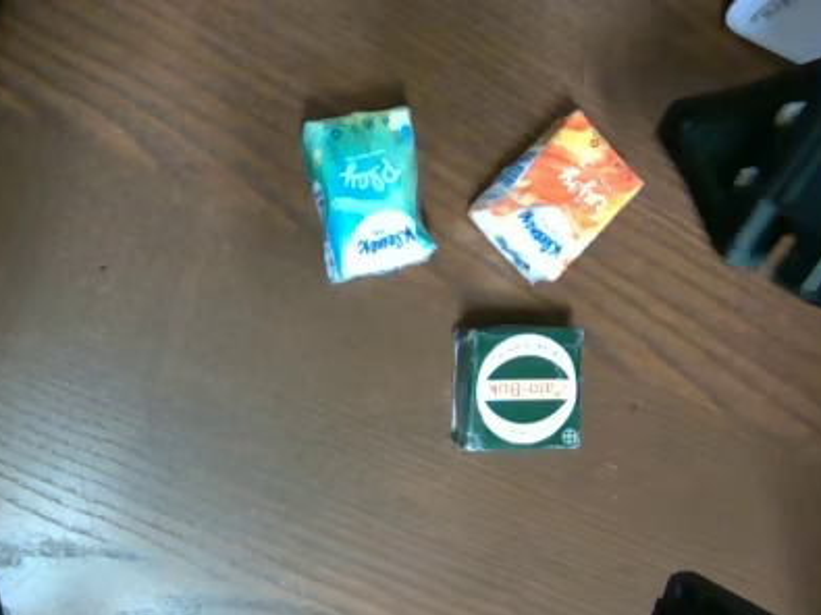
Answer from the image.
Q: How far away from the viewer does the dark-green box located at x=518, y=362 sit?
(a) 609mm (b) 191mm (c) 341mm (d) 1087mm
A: c
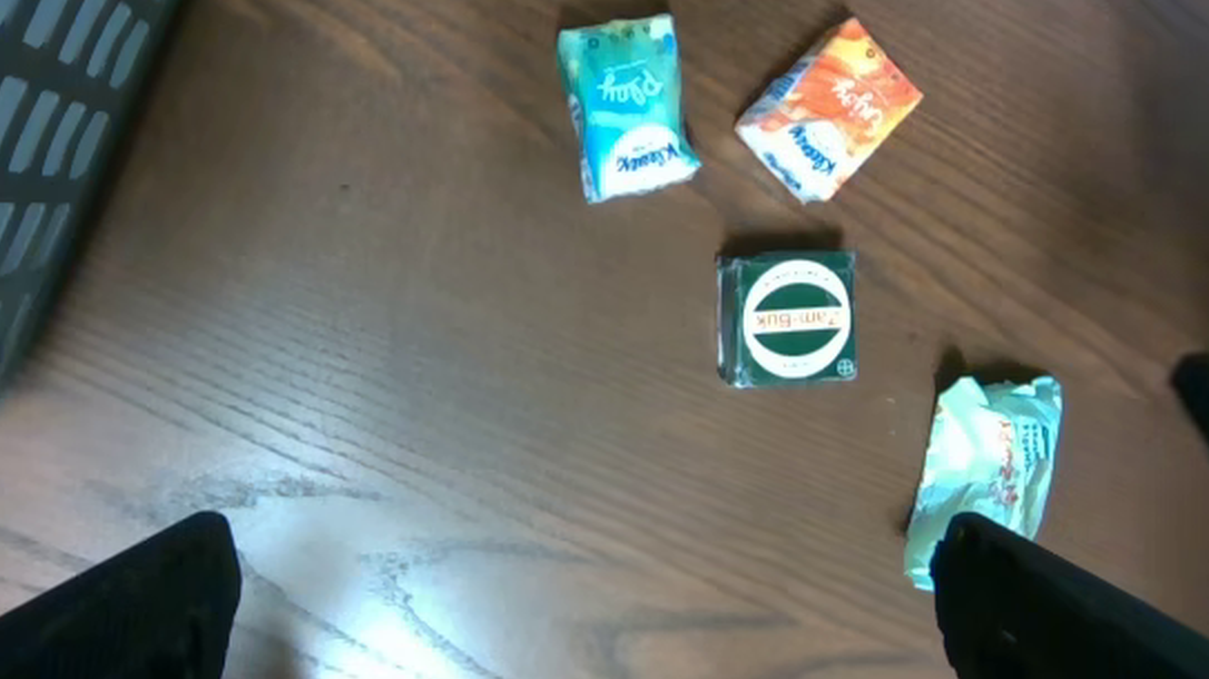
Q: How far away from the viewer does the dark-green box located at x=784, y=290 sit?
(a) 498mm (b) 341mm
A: b
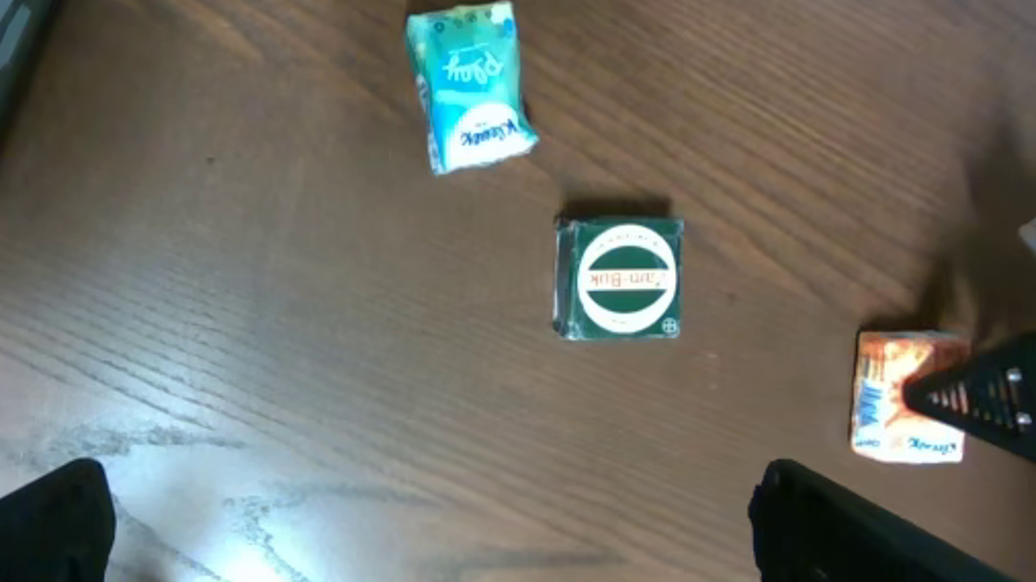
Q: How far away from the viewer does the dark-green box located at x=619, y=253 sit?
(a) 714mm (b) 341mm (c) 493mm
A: b
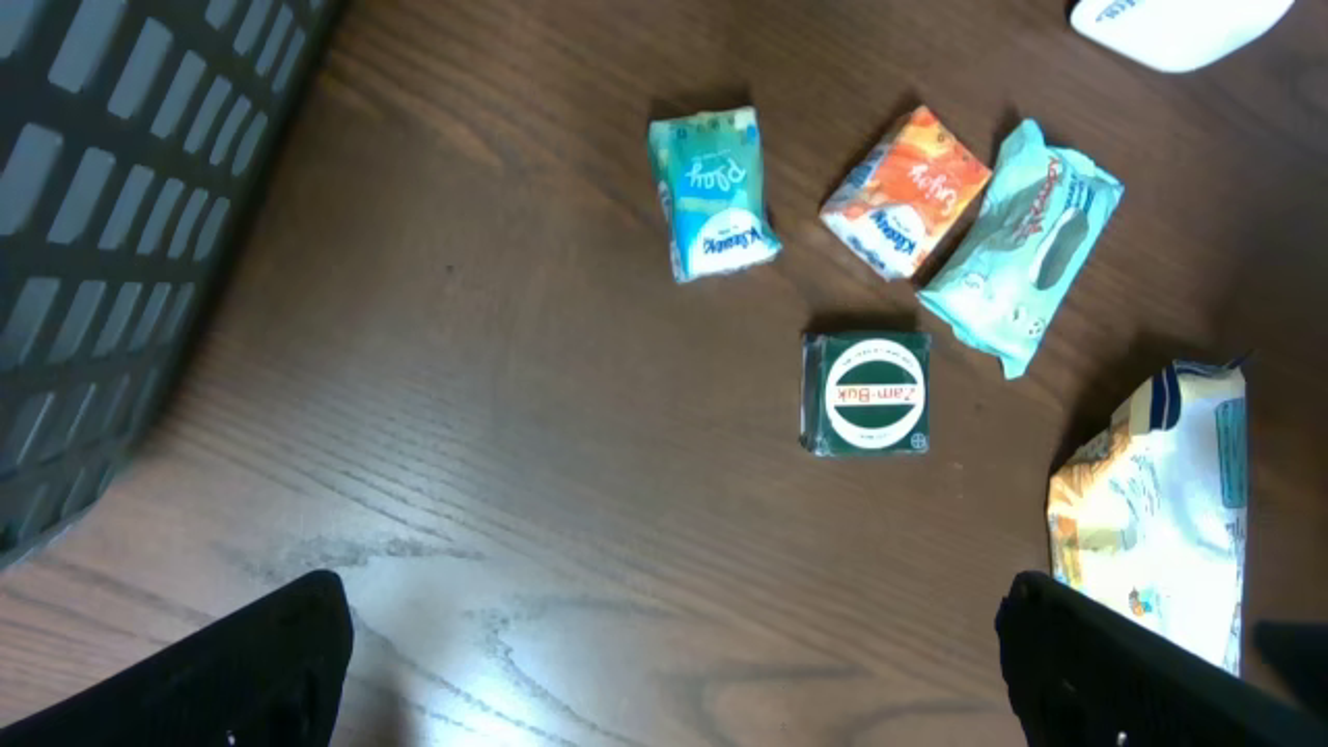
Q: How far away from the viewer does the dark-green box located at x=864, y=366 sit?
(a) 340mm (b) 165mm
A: a
